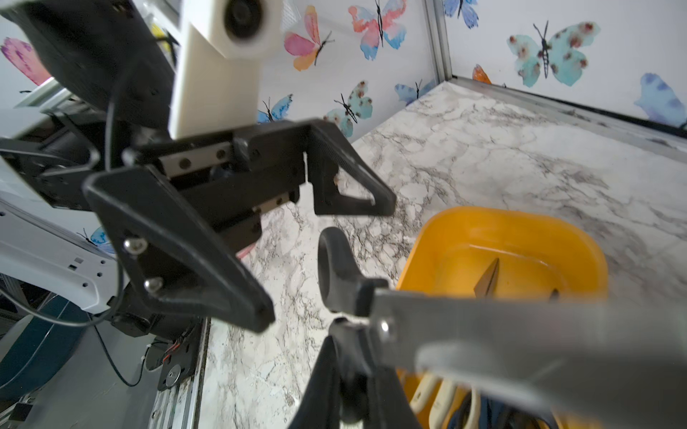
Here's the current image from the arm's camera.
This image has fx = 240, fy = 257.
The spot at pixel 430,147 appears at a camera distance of 49 cm.
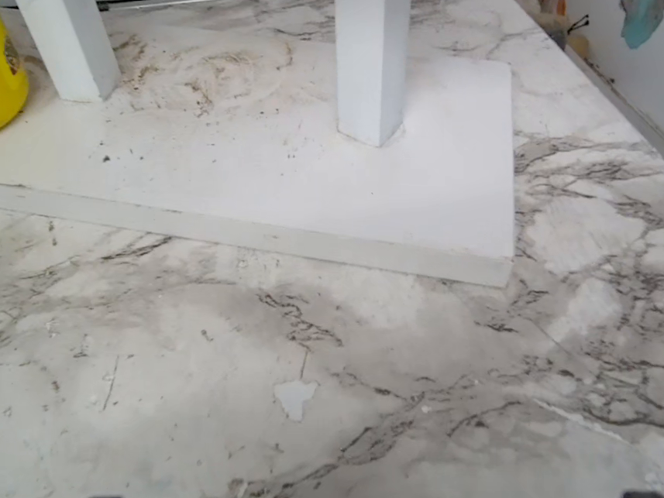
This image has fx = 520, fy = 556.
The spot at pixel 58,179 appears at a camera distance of 25 cm.
